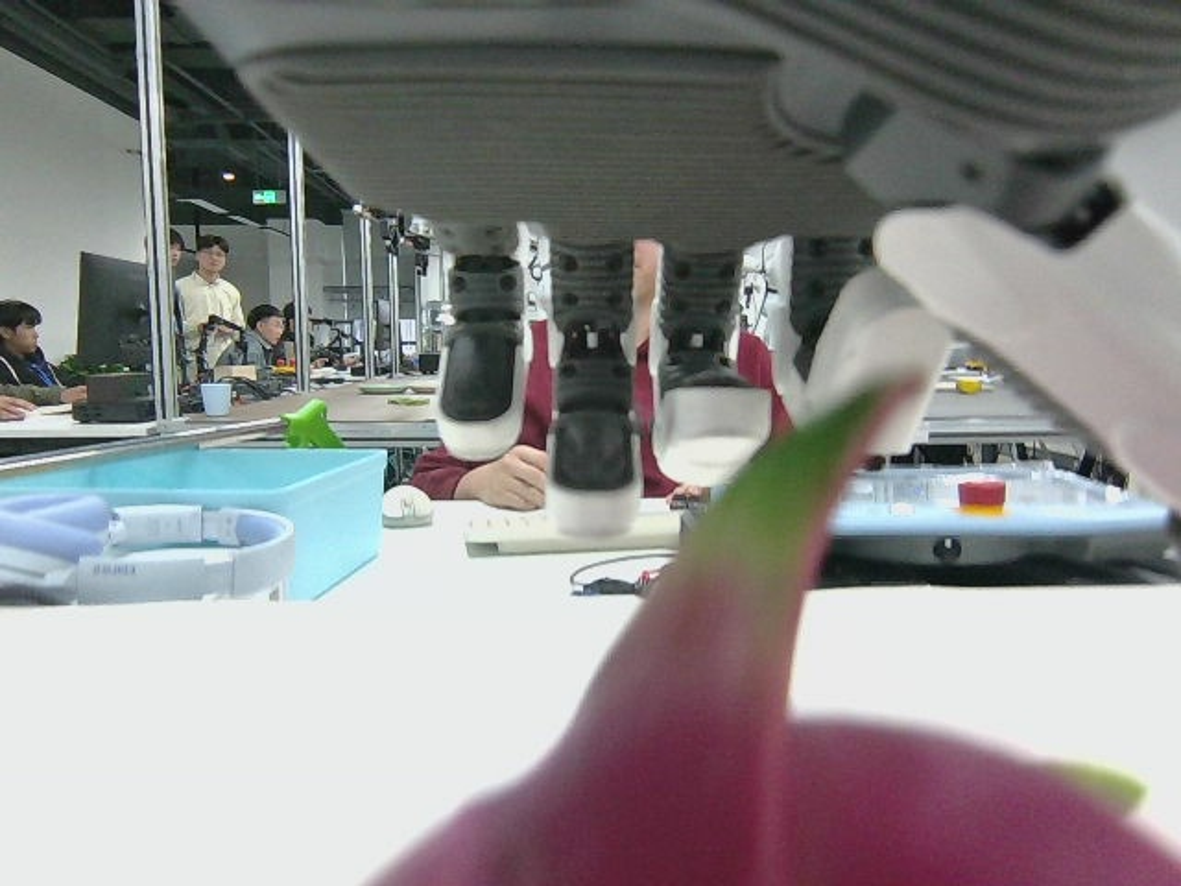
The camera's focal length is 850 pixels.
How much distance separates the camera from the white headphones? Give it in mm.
Depth: 450 millimeters.

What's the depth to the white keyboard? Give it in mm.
It's roughly 850 millimeters from the lens.

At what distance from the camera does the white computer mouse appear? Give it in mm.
980 millimeters.

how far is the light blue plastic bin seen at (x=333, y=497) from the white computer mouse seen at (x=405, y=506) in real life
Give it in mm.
About 264 millimeters, straight-line.

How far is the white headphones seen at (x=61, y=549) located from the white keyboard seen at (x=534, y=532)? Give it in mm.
They're about 459 millimeters apart.

